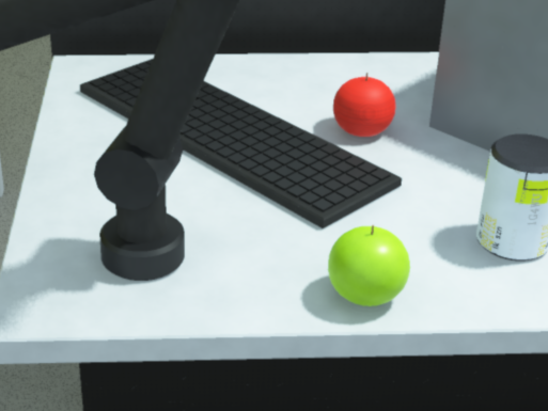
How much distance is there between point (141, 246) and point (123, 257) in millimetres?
21

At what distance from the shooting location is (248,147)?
117.7 centimetres

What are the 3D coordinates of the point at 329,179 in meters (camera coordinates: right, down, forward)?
(0.061, -0.028, 1.124)

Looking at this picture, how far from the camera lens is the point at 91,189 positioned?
1.12 metres

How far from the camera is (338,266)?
93.3cm

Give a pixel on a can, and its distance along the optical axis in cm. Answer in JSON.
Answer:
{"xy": [521, 196], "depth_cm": 99.0}

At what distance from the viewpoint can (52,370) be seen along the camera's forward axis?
2.00 meters

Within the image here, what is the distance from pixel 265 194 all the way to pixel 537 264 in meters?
0.30

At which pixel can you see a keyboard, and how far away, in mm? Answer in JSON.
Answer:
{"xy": [261, 149], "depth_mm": 1174}

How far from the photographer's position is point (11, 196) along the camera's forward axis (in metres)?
2.54

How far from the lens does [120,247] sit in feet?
3.18

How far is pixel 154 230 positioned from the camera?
972 millimetres

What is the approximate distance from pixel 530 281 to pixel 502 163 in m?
0.12

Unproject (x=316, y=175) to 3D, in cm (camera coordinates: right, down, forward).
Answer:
(4.7, -3.3, 112.9)

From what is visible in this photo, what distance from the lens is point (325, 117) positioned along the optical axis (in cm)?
128.3
